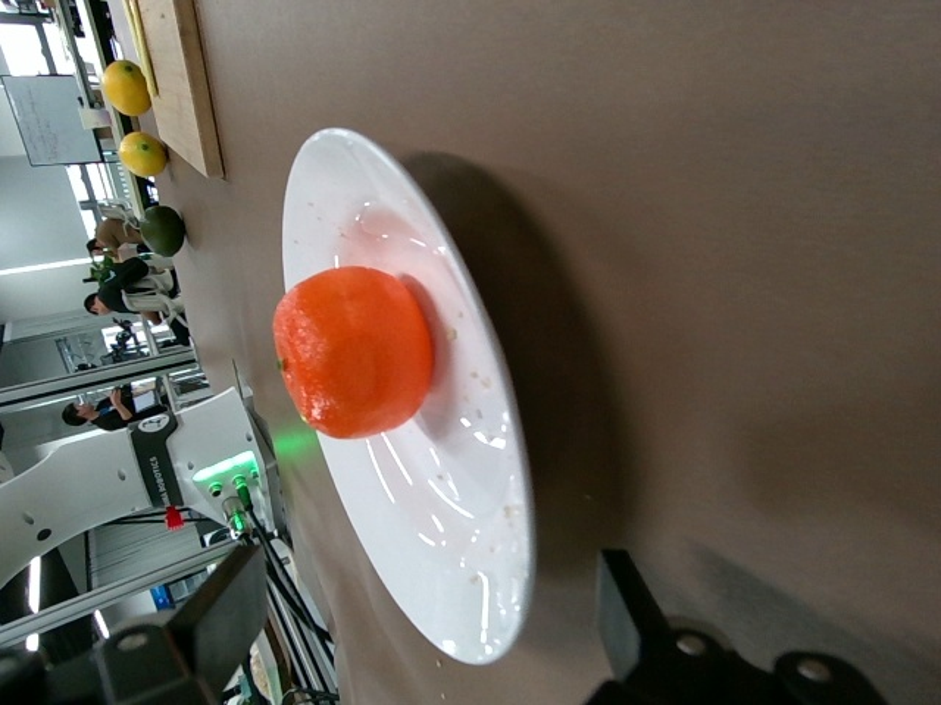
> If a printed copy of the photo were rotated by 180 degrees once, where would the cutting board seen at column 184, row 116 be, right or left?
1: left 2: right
2
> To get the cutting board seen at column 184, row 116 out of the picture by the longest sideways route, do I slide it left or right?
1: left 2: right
2
